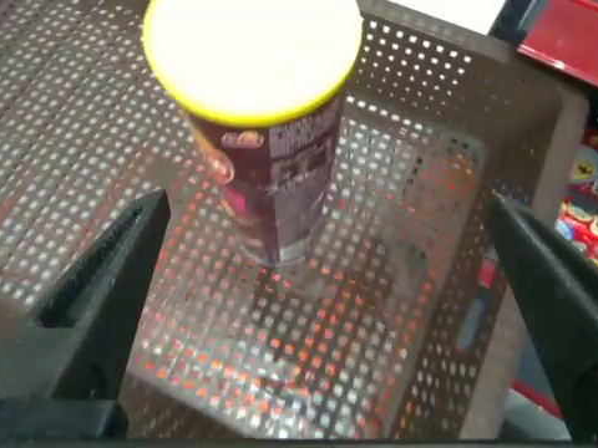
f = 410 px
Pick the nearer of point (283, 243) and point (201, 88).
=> Point (201, 88)
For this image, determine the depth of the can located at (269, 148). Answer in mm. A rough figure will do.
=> About 147 mm
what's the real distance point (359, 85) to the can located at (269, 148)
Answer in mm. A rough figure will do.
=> About 232 mm
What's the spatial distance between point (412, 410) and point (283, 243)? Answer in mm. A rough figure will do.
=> About 146 mm
